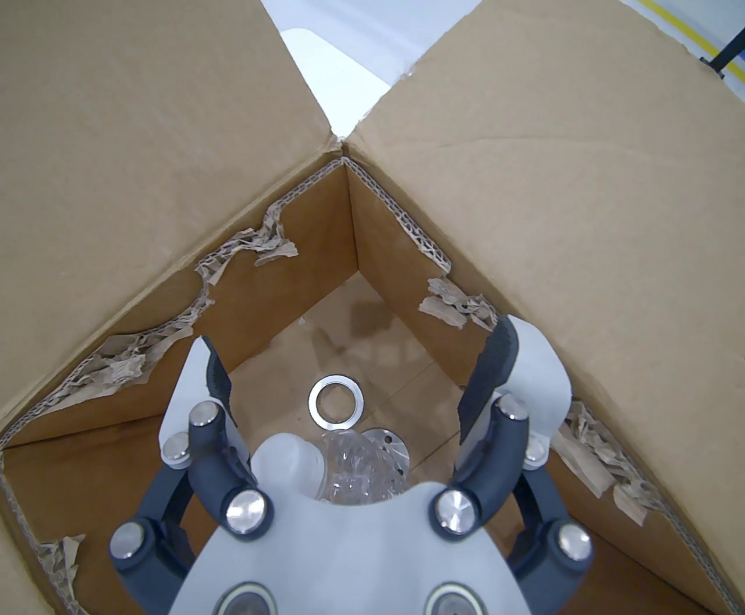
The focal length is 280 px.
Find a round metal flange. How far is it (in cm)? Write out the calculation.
Pixel: (384, 438)
Edge pixels: (373, 428), (410, 466)
Span in pixels = √((410 - 373)² + (466 - 428)²) = 53 px
Real span ≈ 4.4 cm
Distance = focal length · real span / span in pixels = 280 · 4.4 / 53 = 23.2 cm
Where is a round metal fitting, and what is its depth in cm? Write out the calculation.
Pixel: (334, 378)
Edge pixels: (336, 374), (336, 430)
Span in pixels = 430 - 374 = 56 px
Real span ≈ 4.9 cm
Distance = focal length · real span / span in pixels = 280 · 4.9 / 56 = 24.5 cm
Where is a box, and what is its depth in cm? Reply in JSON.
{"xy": [552, 169], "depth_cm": 10.9}
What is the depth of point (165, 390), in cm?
20.6
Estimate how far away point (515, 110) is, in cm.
11.3
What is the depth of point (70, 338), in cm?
11.2
